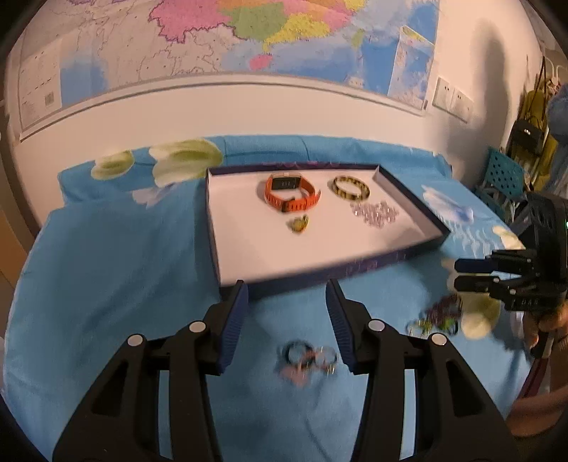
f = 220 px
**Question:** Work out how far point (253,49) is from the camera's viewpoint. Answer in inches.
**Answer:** 9.9 in

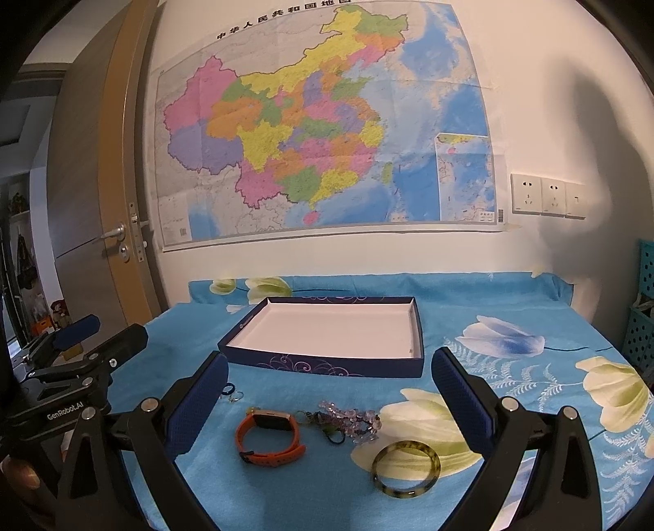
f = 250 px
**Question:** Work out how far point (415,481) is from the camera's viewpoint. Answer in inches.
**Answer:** 6.1 in

